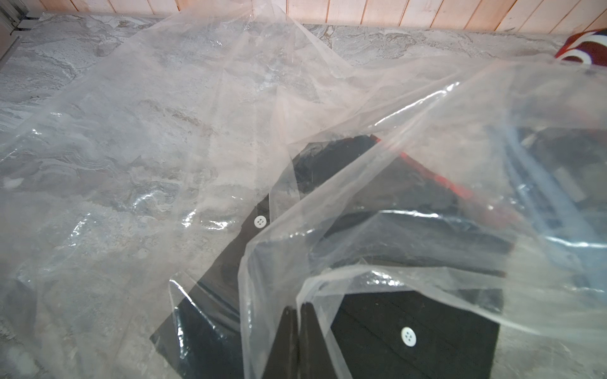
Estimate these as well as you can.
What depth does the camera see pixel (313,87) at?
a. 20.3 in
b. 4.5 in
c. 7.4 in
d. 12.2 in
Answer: d. 12.2 in
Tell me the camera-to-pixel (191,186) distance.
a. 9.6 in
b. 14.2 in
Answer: a. 9.6 in
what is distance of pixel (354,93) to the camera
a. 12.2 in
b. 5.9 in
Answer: a. 12.2 in
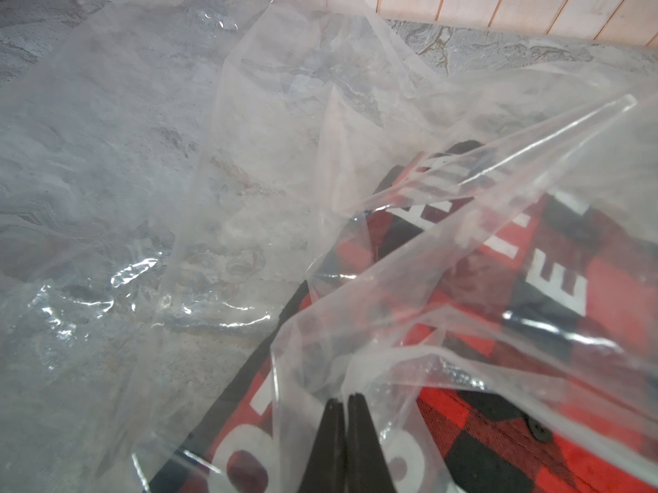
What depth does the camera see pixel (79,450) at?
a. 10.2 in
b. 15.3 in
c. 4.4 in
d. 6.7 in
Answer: d. 6.7 in
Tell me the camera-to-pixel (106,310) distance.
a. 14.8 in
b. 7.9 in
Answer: b. 7.9 in
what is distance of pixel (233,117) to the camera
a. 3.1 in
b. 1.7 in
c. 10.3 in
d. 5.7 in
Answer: c. 10.3 in
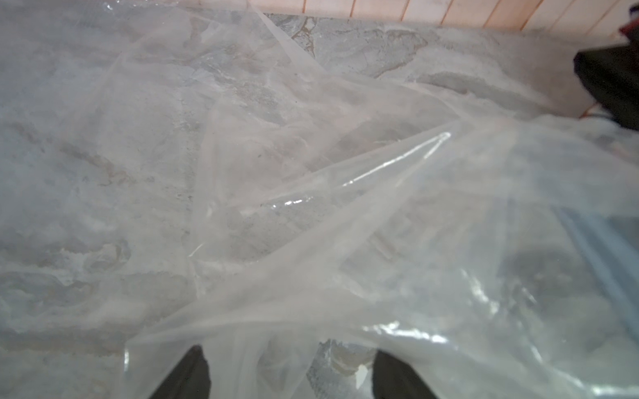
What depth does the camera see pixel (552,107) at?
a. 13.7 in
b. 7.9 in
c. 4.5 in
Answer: a. 13.7 in
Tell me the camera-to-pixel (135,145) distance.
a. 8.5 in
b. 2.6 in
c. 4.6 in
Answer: a. 8.5 in
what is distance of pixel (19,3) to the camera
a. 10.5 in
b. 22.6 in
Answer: a. 10.5 in
